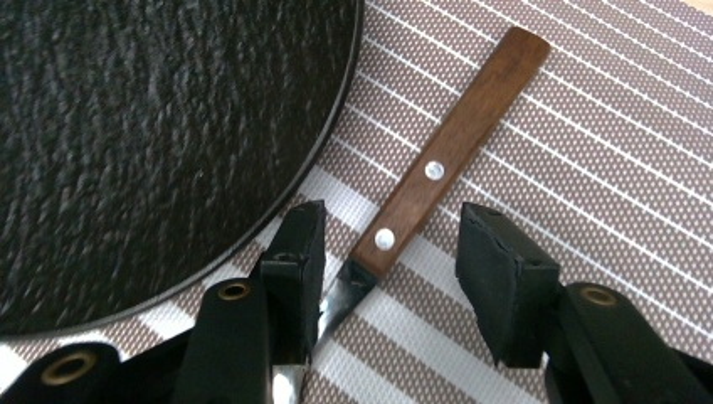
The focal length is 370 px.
**Give three numbers, x, y, z, in mm: the position of the wooden handle relative to the camera, with axes x right, y down, z forward.**
[30, -14, 123]

